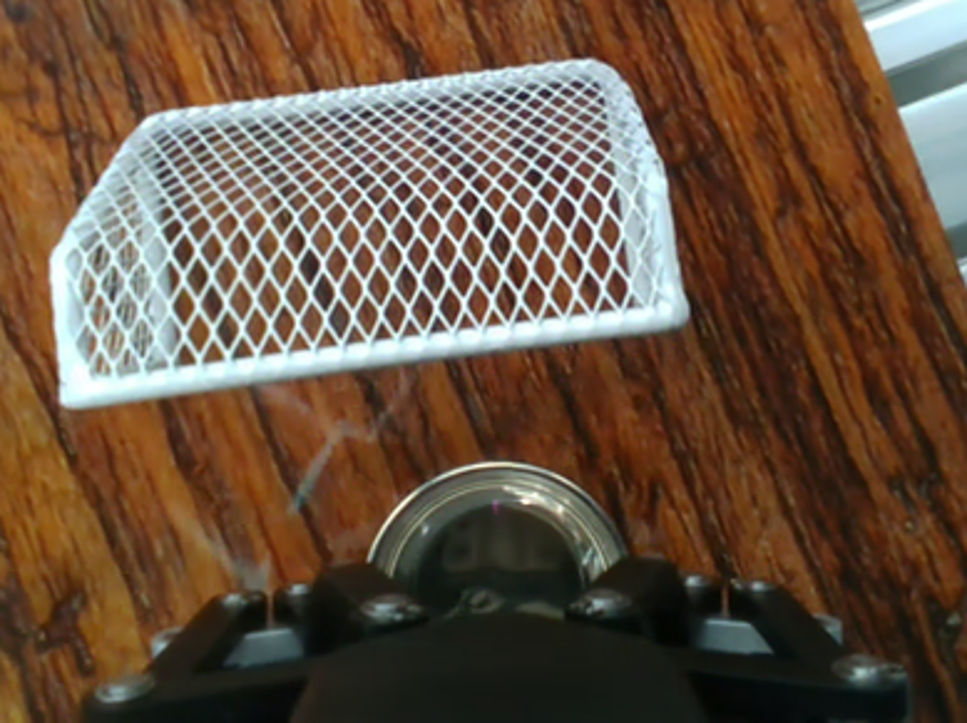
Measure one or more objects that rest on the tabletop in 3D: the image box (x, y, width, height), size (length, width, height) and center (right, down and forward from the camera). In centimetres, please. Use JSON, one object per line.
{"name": "white wire mesh basket", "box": [50, 60, 639, 347], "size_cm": [12.0, 6.4, 6.4], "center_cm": [-2.4, -3.2, 24.2]}

